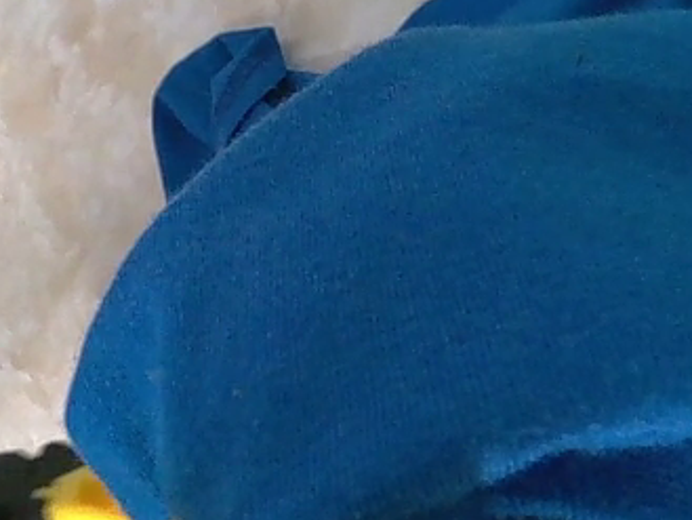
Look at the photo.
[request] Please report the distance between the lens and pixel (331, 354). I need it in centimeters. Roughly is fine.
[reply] Estimated at 7cm.
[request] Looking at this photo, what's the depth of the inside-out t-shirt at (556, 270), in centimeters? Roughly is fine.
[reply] About 7cm.
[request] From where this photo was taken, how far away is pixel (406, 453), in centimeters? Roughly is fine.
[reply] I'd estimate 6cm.
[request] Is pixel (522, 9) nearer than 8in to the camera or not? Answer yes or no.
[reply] No
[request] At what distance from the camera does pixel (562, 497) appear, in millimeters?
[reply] The camera is 67mm from pixel (562, 497).
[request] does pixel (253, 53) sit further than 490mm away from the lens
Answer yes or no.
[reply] No
